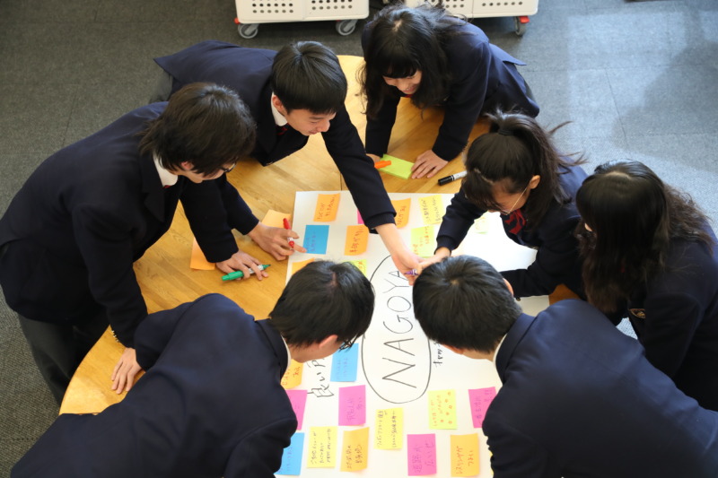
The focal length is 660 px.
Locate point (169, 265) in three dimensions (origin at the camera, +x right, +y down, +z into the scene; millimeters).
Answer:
(-525, 72, 1820)

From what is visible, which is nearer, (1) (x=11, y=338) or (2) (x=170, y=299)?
(2) (x=170, y=299)

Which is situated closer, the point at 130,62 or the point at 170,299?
the point at 170,299

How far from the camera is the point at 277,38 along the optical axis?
3.45m

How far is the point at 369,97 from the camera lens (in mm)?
1979

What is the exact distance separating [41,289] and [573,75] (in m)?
2.57

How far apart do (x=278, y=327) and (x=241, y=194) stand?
2.40 ft

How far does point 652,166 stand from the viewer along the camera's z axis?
2807 millimetres

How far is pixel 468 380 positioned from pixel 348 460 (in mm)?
343

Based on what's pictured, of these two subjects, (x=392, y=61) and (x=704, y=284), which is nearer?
(x=704, y=284)

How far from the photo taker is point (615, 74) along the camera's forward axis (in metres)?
3.18

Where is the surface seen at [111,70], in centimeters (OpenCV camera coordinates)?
(-125, -85, 332)

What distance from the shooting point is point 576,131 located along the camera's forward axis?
2965 millimetres

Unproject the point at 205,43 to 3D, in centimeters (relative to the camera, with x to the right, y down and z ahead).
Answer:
(-46, -59, 200)

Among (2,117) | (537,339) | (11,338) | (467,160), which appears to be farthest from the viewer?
(2,117)

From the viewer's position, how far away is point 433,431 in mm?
1484

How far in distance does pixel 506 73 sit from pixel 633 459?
4.26 feet

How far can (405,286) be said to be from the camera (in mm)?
1762

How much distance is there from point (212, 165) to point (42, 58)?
249 centimetres

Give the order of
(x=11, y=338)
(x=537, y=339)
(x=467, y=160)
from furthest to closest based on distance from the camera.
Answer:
(x=11, y=338) > (x=467, y=160) > (x=537, y=339)

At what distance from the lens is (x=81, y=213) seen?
55.1 inches

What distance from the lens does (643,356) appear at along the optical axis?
139 cm

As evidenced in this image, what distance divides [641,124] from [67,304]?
248 cm
